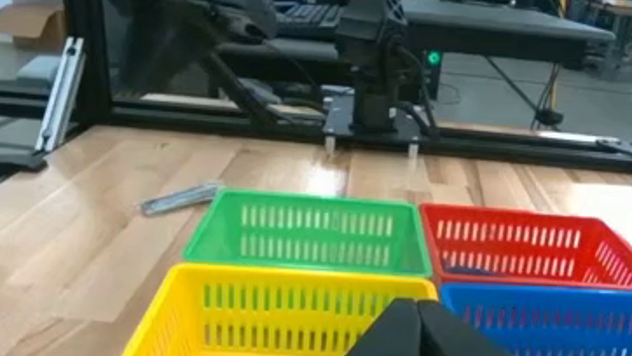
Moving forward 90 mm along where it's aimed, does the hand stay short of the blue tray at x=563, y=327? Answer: Yes
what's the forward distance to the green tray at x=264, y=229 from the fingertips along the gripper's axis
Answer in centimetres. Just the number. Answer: 31.5
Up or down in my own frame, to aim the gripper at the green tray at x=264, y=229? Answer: down
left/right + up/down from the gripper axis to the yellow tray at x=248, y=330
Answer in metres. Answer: 0.084 to the left, 0.124 down
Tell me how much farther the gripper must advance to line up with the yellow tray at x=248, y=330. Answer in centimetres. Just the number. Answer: 20.0
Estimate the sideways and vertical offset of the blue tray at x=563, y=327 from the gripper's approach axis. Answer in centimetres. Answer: 10.8 to the right, 12.6 down
